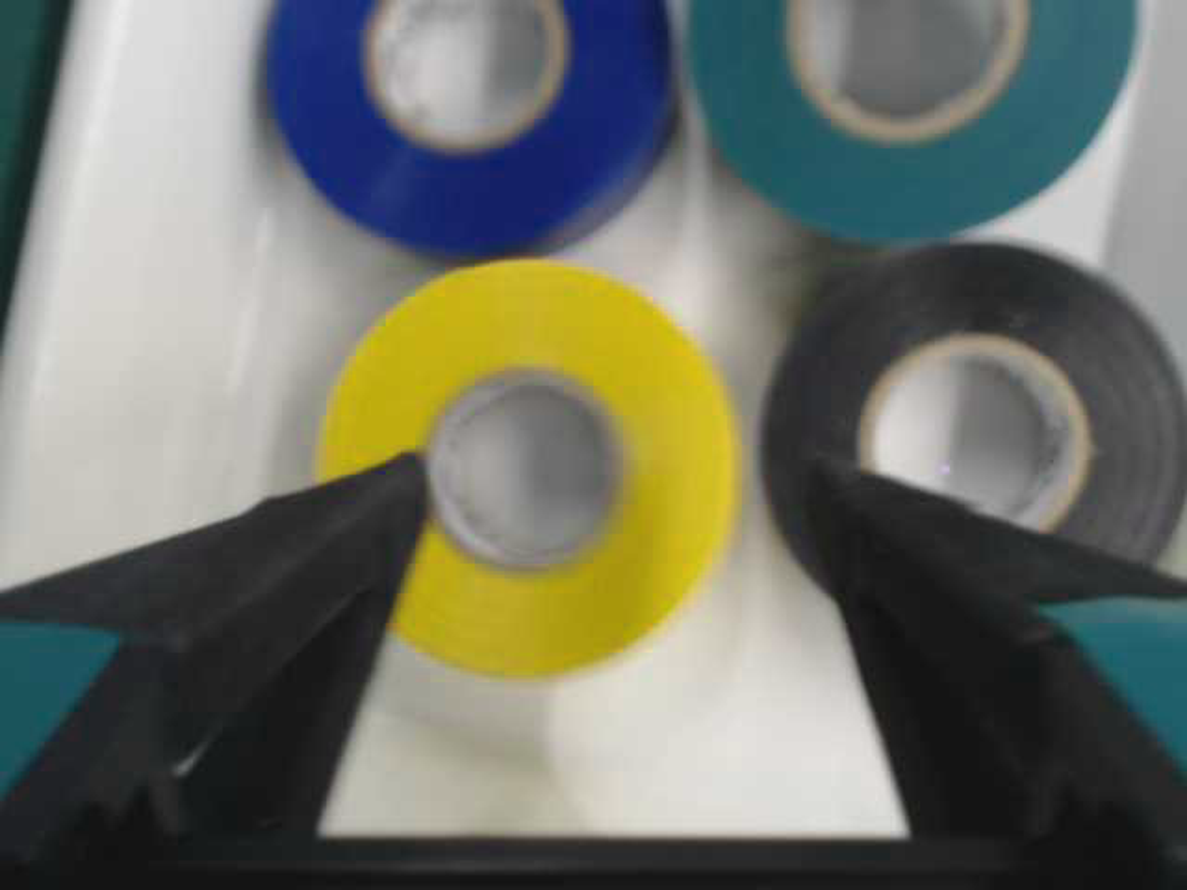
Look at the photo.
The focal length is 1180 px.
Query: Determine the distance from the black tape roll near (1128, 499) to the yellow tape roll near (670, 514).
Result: 73 mm.
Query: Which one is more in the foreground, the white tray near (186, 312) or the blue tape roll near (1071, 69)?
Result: The blue tape roll.
